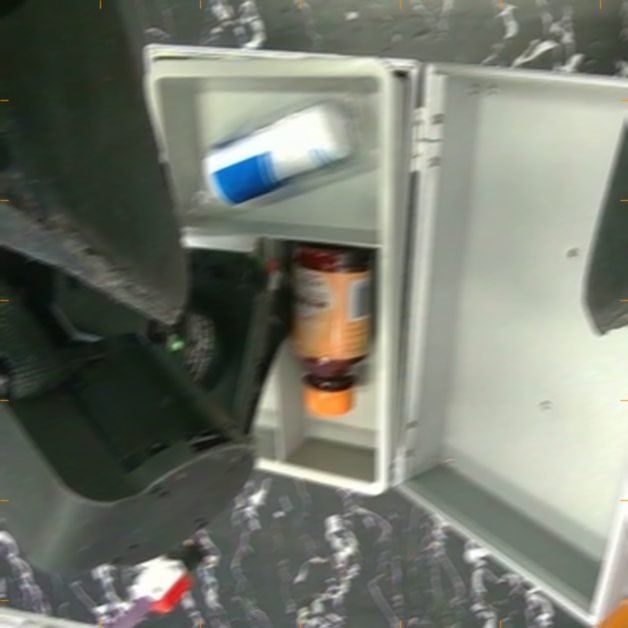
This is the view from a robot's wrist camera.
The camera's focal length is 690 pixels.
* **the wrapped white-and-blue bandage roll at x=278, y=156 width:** 3.0 cm
